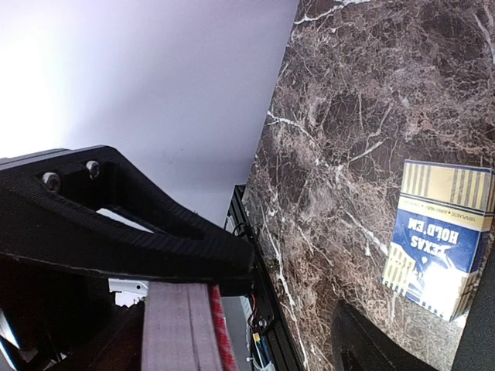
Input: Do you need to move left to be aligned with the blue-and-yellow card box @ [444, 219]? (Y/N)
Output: N.
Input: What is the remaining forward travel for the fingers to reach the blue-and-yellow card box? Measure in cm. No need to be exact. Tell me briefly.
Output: 4 centimeters or so.
